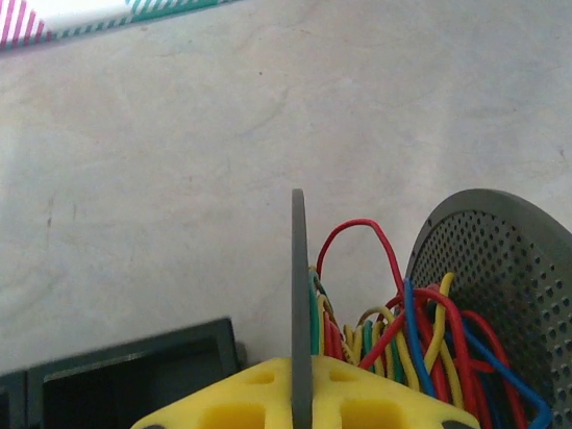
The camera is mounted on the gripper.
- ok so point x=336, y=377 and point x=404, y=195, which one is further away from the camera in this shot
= point x=404, y=195
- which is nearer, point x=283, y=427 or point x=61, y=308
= point x=283, y=427
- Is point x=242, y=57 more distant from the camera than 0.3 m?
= yes
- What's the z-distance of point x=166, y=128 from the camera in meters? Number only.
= 0.372
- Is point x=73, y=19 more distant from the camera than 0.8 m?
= no
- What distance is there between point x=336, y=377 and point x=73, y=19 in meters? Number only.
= 0.476
